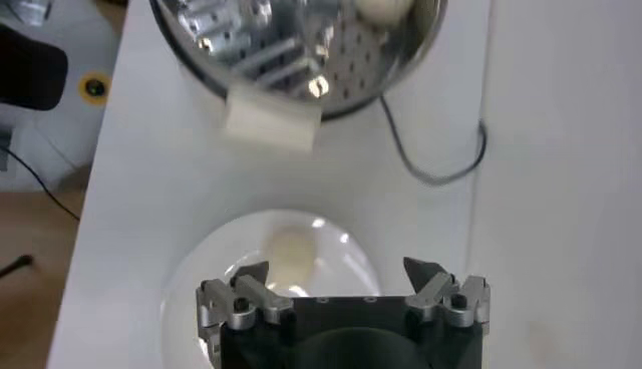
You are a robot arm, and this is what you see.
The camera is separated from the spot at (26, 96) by 798 mm.
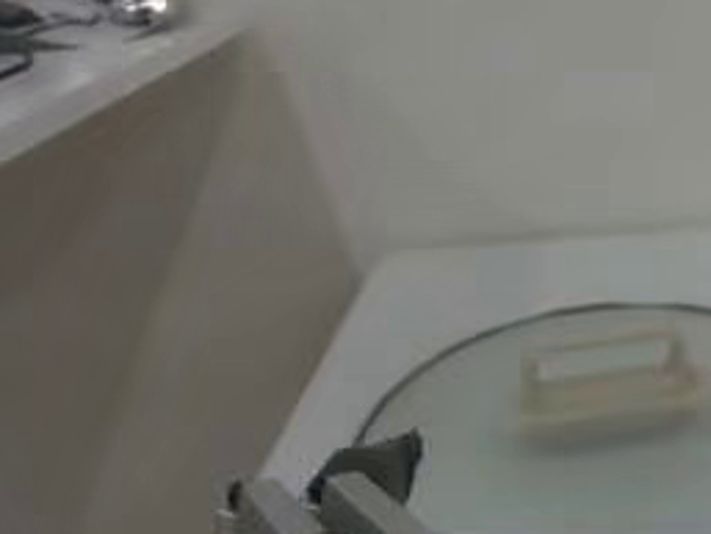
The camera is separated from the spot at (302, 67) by 721 mm.
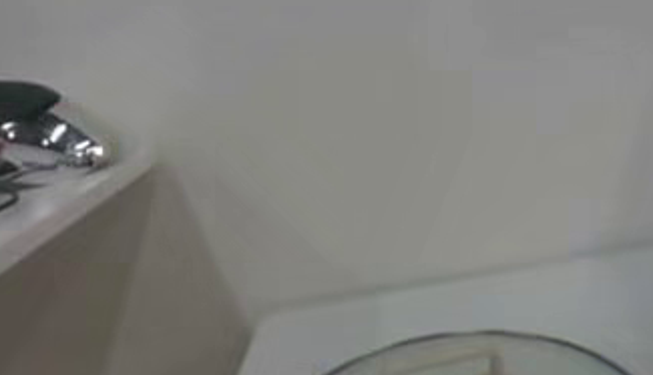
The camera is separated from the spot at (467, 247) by 707 mm.
